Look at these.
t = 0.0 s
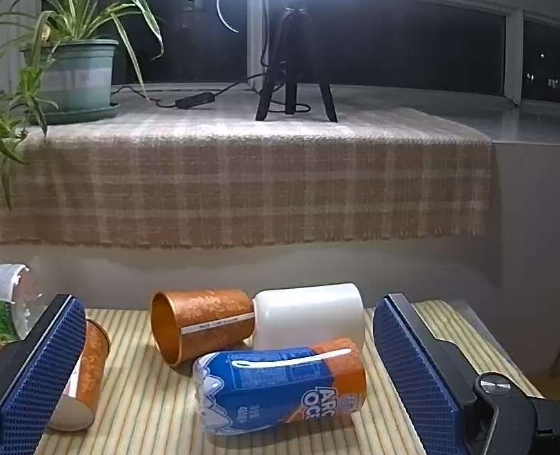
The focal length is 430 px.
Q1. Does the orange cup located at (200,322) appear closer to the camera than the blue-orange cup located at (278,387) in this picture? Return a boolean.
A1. False

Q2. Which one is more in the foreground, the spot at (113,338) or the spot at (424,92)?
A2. The spot at (113,338)

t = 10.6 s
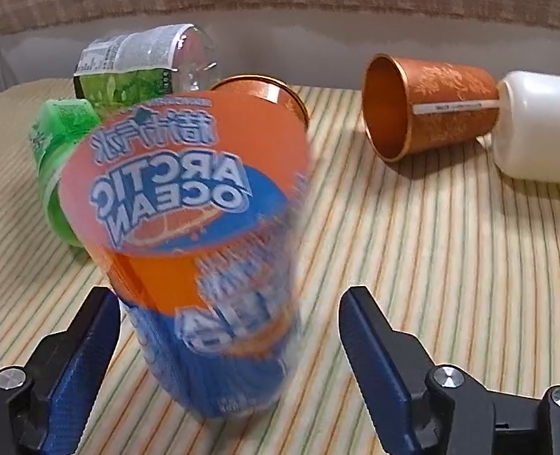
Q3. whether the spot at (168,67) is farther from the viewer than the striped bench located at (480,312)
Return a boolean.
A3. True

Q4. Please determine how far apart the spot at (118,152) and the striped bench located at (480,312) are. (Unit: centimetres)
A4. 18.9 centimeters

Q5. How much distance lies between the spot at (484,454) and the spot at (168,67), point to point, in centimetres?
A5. 27.8 centimeters

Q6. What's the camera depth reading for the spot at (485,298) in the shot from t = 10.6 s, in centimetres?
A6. 20.6 centimeters

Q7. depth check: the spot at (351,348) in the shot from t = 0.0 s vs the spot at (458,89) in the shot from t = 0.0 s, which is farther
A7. The spot at (458,89) in the shot from t = 0.0 s

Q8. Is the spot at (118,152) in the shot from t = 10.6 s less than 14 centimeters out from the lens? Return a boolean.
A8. True

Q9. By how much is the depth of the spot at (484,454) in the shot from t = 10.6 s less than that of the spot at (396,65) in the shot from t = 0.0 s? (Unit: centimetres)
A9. 116.7 centimeters

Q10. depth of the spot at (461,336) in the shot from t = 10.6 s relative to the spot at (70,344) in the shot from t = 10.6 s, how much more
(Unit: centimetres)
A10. 10.7 centimeters

